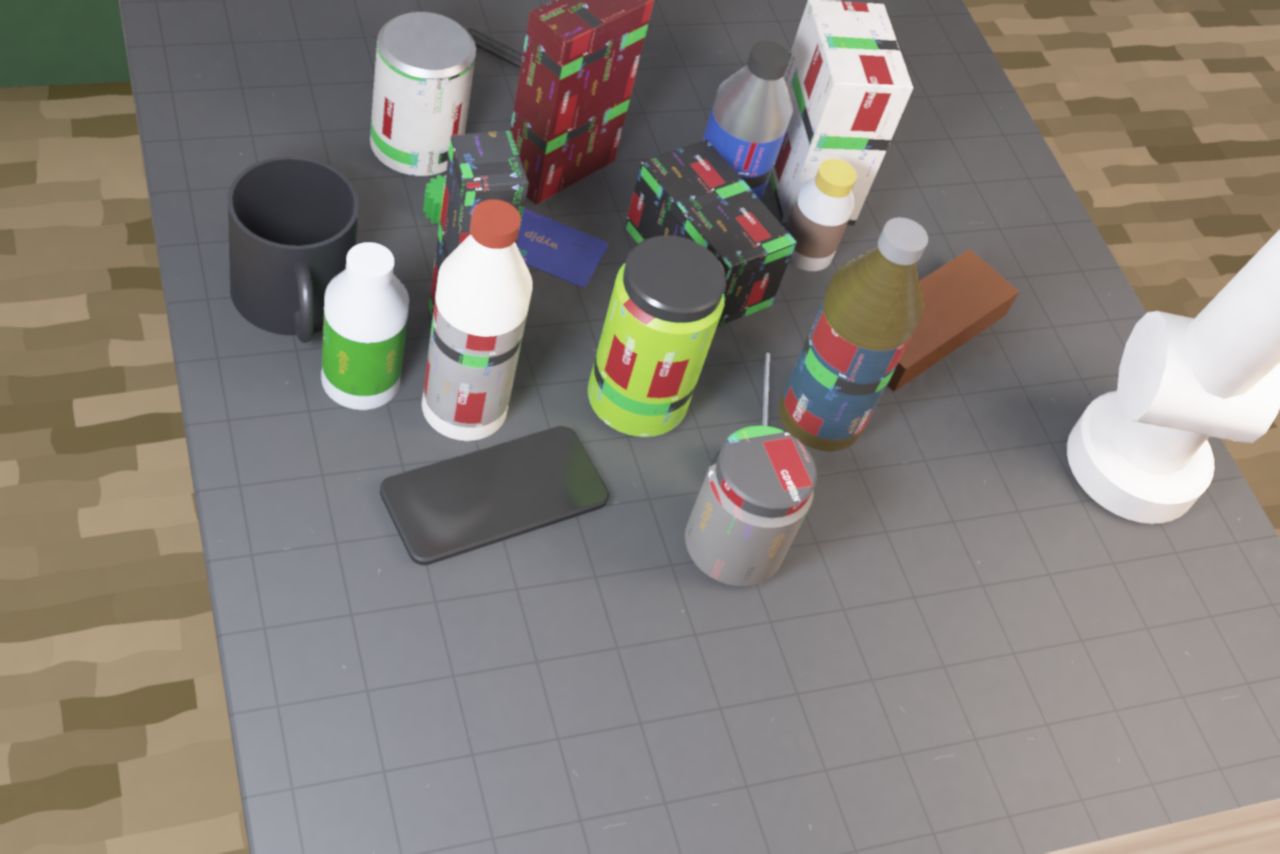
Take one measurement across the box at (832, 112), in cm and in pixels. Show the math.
Real span: about 8.6 cm
Edges: (793, 108), (897, 121)
Span in pixels = sqrt((897 - 793)^2 + (121 - 108)^2) = 105 px
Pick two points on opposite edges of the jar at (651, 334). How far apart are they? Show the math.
Real span: about 7.2 cm
Edges: (606, 319), (706, 352)
Span in pixels = sqrt((706 - 606)^2 + (352 - 319)^2) = 105 px
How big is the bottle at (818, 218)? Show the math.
Real span: about 9.5 cm
Edges: (798, 267), (843, 161)
Span in pixels = sqrt((843 - 798)^2 + (267 - 161)^2) = 115 px
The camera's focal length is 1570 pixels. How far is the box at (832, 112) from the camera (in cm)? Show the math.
Distance from the camera = focal length * real span / span in pixels = 1570 * 8.6 / 105 = 128.6 cm
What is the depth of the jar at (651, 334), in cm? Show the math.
Distance from the camera = focal length * real span / span in pixels = 1570 * 7.2 / 105 = 107.7 cm
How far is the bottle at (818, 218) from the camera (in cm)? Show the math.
Distance from the camera = focal length * real span / span in pixels = 1570 * 9.5 / 115 = 129.7 cm
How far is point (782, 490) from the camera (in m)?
1.009
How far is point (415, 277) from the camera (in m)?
1.189
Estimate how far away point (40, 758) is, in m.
1.617
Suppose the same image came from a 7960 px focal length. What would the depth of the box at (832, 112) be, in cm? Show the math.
Distance from the camera = focal length * real span / span in pixels = 7960 * 8.6 / 105 = 652.0 cm
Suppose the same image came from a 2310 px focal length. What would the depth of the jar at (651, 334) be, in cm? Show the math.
Distance from the camera = focal length * real span / span in pixels = 2310 * 7.2 / 105 = 158.4 cm
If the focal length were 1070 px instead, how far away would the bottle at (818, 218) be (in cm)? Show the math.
Distance from the camera = focal length * real span / span in pixels = 1070 * 9.5 / 115 = 88.4 cm
